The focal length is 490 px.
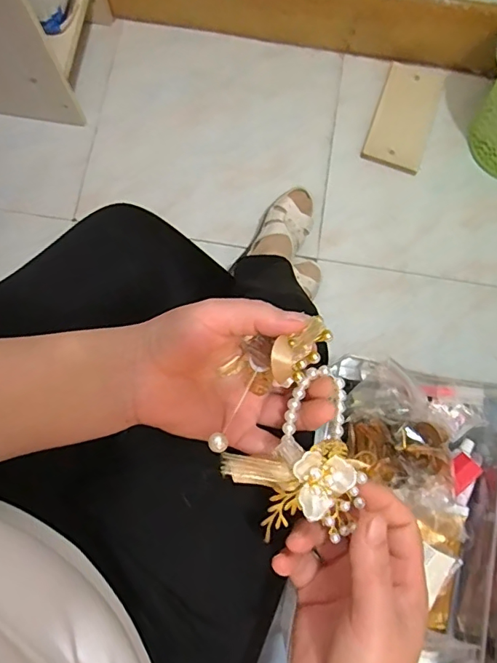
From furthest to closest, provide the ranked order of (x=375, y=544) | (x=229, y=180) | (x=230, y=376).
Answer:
1. (x=229, y=180)
2. (x=230, y=376)
3. (x=375, y=544)

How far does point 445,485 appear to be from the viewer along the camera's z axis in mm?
405

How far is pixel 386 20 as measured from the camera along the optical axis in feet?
3.313

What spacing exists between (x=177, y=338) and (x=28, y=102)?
901 millimetres

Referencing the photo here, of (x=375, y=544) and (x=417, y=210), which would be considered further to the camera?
(x=417, y=210)

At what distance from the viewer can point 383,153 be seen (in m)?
1.048

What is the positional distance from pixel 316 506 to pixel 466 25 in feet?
3.630

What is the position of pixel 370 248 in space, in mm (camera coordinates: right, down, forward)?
(250, -170, 999)

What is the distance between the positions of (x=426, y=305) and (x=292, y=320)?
2.508 ft

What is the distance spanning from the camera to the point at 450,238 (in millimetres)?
1016

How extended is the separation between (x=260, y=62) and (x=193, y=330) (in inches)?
38.75

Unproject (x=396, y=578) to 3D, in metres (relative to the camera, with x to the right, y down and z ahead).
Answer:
(0.082, 0.137, 0.272)

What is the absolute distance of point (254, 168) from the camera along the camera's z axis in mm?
1032

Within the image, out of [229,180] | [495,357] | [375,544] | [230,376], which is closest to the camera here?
[375,544]

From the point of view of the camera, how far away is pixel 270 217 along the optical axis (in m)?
0.903

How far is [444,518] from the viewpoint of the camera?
433 mm

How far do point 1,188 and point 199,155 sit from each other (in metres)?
0.414

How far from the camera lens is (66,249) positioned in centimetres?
47.8

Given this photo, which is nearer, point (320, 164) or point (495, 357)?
point (495, 357)

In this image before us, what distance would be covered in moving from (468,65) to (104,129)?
2.676 ft

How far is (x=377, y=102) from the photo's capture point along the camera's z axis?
1071 mm

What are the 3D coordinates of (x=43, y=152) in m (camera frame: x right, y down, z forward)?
(-0.432, -0.377, 1.024)

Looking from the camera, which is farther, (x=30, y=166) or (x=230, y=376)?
(x=30, y=166)
